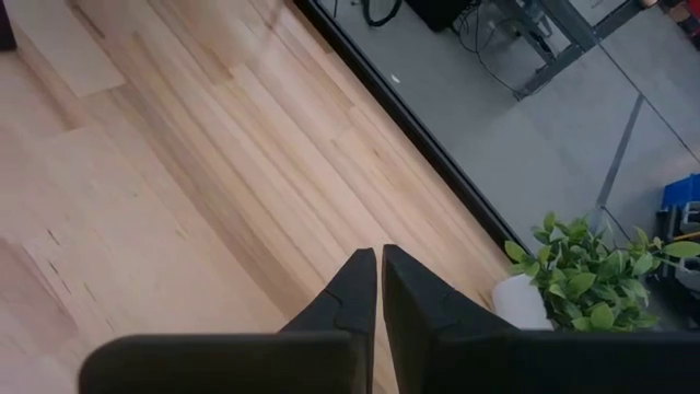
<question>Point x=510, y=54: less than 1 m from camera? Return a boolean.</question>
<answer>false</answer>
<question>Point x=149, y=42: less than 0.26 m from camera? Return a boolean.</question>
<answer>false</answer>
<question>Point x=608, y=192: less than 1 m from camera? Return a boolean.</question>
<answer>false</answer>
